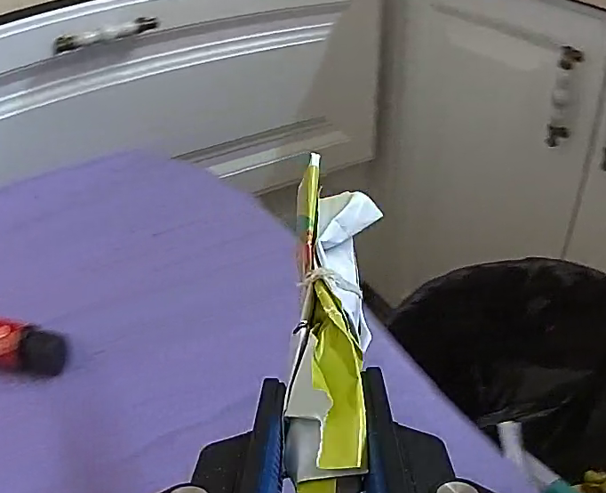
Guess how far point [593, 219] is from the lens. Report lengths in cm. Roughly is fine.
58 cm
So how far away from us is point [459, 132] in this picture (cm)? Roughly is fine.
72 cm
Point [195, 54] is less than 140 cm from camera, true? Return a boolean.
true
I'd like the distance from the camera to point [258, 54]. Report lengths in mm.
666 mm
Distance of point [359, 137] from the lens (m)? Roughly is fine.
0.83 m
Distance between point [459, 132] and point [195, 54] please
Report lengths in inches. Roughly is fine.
15 in
